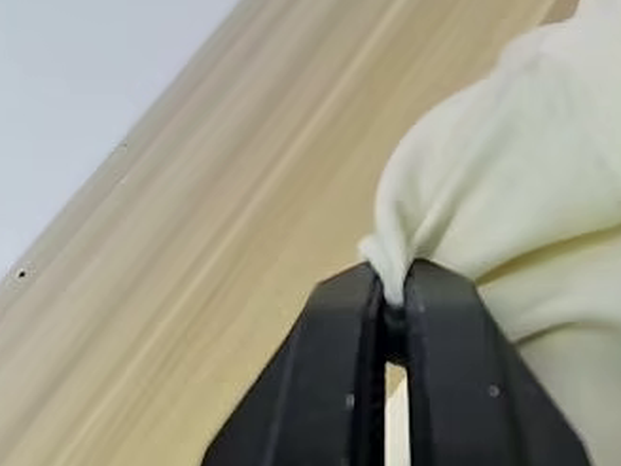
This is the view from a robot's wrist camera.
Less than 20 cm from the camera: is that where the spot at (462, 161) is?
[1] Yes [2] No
1
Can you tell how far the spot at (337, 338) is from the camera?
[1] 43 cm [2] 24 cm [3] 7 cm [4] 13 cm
3
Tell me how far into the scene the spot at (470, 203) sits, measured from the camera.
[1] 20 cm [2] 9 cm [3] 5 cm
2
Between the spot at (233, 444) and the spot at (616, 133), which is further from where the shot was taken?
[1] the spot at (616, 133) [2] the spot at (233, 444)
1
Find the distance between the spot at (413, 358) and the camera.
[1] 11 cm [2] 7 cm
2
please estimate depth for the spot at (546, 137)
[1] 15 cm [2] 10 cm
2
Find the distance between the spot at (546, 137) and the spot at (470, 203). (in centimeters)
2 cm
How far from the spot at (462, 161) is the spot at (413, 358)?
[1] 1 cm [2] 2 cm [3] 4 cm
3
